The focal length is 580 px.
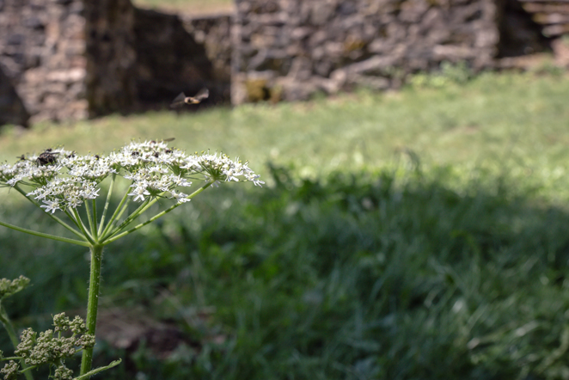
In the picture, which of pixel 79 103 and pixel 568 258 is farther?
pixel 79 103

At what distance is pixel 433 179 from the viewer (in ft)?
13.0

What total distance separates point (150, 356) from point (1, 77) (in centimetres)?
707

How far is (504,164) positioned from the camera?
4.42 m

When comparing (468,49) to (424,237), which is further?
(468,49)

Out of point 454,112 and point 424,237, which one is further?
point 454,112

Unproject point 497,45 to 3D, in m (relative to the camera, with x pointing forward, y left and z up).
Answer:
(7.84, -2.87, 1.96)

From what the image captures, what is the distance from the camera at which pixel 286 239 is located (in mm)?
2971

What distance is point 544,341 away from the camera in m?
2.40

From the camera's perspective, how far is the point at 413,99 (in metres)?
7.32

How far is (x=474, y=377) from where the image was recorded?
2.14m

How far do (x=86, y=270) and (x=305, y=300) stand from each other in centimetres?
108

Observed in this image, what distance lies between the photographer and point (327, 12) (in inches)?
315

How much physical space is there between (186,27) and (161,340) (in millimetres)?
7883

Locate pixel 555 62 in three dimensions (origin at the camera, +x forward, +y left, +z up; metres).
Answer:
(7.68, -3.57, 1.69)

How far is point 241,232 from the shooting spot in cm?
308

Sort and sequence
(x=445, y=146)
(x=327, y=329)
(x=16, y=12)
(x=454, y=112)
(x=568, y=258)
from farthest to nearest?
1. (x=16, y=12)
2. (x=454, y=112)
3. (x=445, y=146)
4. (x=568, y=258)
5. (x=327, y=329)

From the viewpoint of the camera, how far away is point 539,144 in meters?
5.07

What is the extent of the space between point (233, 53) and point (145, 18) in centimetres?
179

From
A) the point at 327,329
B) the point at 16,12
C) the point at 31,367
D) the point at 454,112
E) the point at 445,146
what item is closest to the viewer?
the point at 31,367

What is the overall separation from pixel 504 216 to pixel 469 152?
5.91 feet

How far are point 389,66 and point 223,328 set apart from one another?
248 inches

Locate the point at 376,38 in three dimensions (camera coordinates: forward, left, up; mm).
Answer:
(7985, -1268, 2107)
